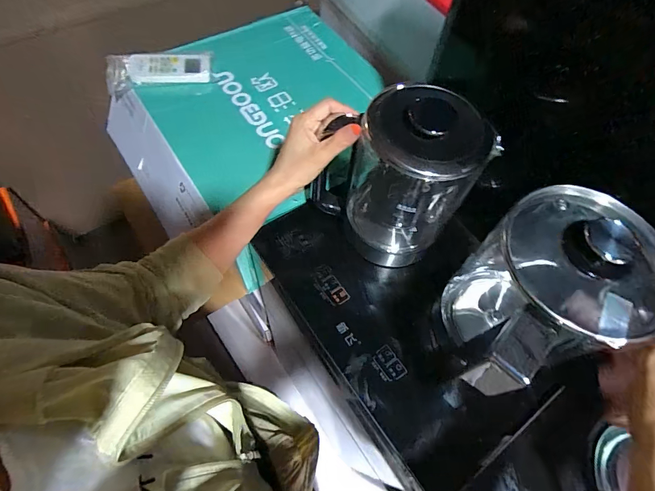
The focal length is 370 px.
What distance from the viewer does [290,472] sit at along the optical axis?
46.3cm

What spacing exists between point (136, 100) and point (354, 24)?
44.5cm

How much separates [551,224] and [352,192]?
23.9 cm

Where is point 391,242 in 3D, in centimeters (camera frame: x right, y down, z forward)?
(8.5, -0.4, 49.4)

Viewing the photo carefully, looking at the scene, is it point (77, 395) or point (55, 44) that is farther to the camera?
point (55, 44)

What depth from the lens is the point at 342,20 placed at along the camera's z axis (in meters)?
0.761

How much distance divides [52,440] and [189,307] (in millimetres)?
243

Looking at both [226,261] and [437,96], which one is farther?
[226,261]

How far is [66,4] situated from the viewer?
102.6 centimetres

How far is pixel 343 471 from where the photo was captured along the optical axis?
1.207 m

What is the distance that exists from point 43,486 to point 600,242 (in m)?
0.376

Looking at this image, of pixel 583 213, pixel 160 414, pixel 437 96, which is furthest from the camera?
pixel 437 96

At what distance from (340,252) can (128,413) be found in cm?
36.3

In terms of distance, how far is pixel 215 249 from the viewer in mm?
419

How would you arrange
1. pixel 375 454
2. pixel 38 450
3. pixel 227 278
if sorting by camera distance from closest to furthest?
pixel 38 450
pixel 227 278
pixel 375 454

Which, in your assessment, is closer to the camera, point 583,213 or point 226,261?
point 583,213

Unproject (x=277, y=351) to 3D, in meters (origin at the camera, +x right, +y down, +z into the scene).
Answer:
(-0.167, 0.352, 1.227)

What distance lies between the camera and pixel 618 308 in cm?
27.7

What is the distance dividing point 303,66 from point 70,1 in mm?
802

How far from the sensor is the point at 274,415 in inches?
21.63

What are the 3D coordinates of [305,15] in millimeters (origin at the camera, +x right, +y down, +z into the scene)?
(-44, -459, 739)

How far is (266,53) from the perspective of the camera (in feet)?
2.337

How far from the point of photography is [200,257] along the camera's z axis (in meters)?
0.416
